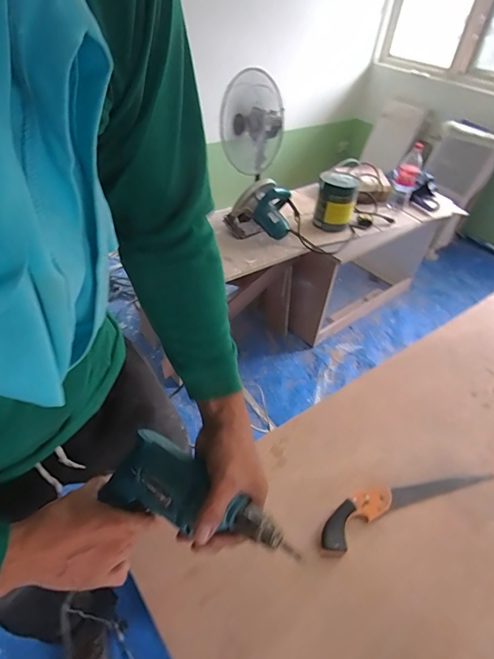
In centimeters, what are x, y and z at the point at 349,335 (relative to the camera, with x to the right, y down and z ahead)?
(52.6, 3.3, 203.0)

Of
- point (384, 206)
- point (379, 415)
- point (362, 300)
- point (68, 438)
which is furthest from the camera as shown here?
point (362, 300)

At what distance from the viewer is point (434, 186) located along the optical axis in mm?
2105

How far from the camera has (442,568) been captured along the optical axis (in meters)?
0.642

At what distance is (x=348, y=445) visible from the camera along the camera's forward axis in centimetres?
82.1

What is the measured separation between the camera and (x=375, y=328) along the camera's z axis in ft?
6.856

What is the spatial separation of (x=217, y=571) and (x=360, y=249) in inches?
60.46

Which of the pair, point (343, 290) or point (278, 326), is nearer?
point (278, 326)

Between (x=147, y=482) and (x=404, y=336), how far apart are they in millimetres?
1865

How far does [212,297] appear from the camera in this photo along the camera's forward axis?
0.451 metres

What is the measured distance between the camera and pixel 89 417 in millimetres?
527

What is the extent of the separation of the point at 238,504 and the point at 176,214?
0.314m

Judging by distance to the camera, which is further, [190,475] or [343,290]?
[343,290]

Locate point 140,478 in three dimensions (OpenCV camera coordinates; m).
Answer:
(-0.126, 0.176, 0.468)

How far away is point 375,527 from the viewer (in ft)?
2.253

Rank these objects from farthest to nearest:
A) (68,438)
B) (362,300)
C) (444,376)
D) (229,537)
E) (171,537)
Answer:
(362,300), (444,376), (171,537), (68,438), (229,537)

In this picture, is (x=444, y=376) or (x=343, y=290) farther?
(x=343, y=290)

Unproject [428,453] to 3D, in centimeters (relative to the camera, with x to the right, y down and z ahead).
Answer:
(38.3, 26.2, 83.6)

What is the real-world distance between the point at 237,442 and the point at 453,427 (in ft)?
2.193

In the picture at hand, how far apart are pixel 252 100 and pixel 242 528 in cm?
199.2

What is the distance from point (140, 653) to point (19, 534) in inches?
35.06

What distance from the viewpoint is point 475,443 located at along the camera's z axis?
0.864m

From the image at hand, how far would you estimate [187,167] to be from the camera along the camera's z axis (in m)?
0.360
